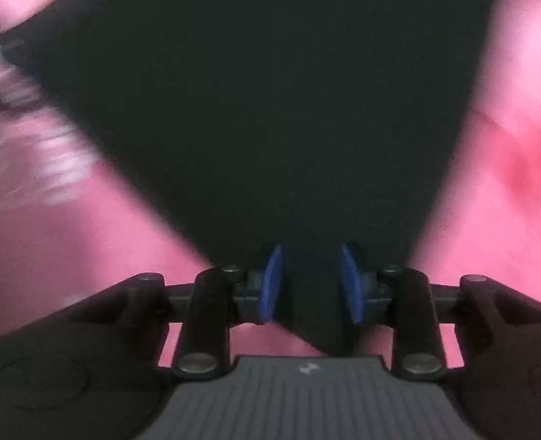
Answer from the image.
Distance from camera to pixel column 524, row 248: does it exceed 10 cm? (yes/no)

yes

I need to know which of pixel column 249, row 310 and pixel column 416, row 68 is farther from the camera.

pixel column 416, row 68

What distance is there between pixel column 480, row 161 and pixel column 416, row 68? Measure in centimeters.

around 8.4 cm

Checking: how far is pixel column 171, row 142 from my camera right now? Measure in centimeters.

around 27.1 cm

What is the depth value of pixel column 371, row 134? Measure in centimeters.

around 24.7 cm

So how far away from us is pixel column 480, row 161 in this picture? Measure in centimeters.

around 23.5 cm

